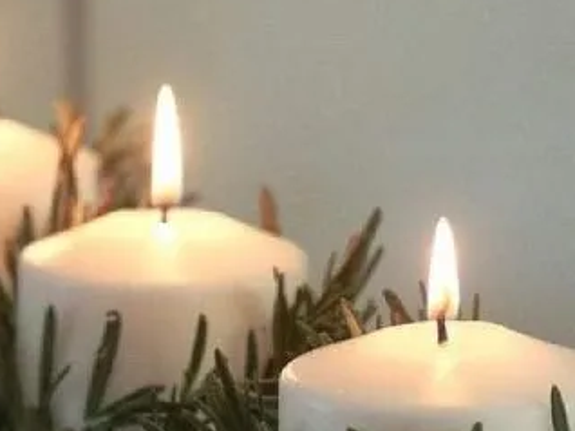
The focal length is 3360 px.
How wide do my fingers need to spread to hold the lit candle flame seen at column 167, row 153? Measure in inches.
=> 0.3in
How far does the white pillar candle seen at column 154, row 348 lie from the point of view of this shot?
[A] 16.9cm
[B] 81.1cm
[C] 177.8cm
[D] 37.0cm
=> [B] 81.1cm
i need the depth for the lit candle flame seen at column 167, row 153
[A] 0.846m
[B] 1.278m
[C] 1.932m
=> [A] 0.846m
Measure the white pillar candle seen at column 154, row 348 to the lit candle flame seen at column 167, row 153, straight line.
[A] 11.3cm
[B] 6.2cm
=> [B] 6.2cm
